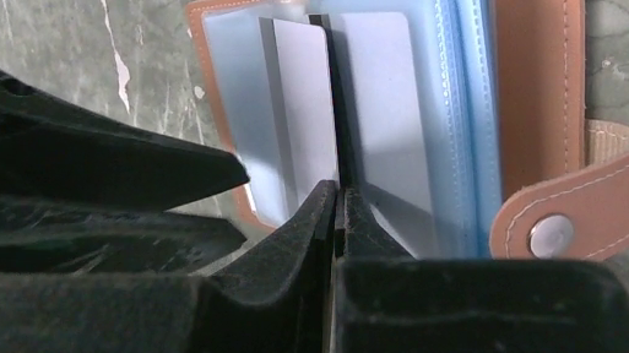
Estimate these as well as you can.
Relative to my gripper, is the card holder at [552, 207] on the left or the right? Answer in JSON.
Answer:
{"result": "right"}
